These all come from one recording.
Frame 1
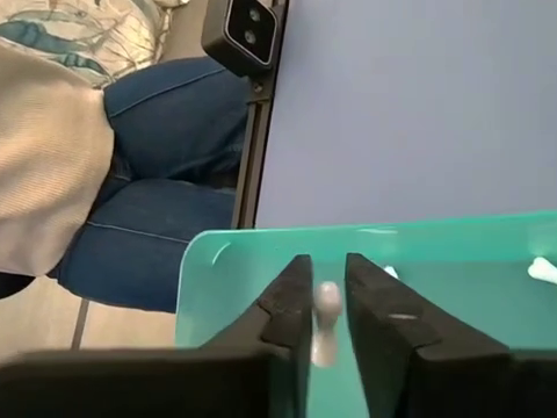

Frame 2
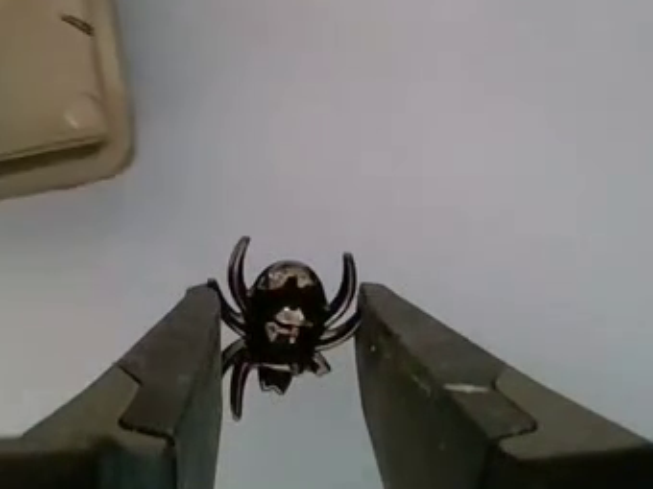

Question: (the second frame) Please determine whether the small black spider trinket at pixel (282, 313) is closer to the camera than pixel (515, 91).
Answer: yes

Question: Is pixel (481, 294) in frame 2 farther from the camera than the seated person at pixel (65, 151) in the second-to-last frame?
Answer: no

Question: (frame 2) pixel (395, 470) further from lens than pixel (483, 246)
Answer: no

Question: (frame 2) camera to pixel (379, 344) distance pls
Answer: 9.5 centimeters

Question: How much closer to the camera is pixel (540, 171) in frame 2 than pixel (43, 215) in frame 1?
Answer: 25.9 centimeters

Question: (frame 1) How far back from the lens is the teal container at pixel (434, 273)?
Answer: 18.8 centimeters

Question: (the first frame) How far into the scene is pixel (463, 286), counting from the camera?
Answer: 17.9 centimeters

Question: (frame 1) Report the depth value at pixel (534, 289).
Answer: 16.1 centimeters

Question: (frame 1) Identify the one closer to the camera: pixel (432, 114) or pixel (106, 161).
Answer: pixel (432, 114)

